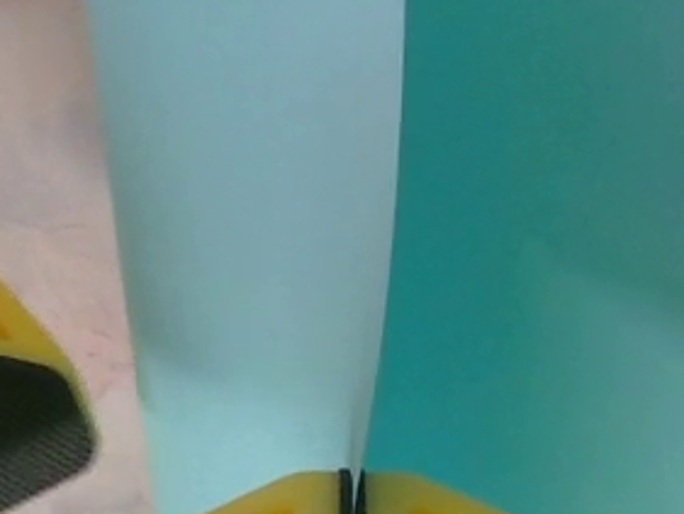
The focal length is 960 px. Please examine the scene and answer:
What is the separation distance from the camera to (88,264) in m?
0.222

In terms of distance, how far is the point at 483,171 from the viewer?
123mm

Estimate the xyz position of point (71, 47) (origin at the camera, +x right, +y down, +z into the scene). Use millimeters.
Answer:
(-57, -44, 199)

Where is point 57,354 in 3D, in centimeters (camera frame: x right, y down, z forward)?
(-3.6, 1.2, 12.4)

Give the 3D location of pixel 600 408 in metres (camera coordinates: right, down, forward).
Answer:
(0.032, 0.018, 0.120)

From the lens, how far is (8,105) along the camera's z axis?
9.19 inches

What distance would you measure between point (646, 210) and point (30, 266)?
0.185 metres

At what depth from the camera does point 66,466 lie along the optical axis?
12.8cm

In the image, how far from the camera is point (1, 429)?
0.126m

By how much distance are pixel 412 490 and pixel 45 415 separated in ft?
0.189

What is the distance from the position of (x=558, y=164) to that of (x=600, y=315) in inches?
0.74

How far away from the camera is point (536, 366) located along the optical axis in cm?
12.6

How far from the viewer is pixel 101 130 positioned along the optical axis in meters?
0.200

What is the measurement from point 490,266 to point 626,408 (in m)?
0.025

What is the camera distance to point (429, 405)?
0.478ft

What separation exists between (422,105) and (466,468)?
0.176ft

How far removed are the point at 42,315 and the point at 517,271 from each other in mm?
165

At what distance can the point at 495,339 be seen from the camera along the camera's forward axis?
131 mm
